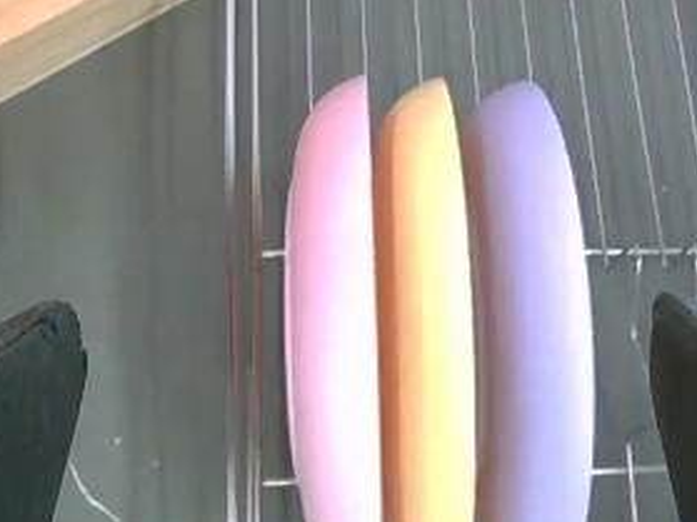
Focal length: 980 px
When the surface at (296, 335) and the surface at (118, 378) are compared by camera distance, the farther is the surface at (118, 378).
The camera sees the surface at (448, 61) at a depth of 0.55 m.
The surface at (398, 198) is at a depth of 0.31 m.
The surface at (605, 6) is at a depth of 0.57 m.
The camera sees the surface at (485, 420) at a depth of 0.32 m.
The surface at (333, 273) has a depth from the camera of 0.30 m.
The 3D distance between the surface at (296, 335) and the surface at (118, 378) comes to 0.21 m.
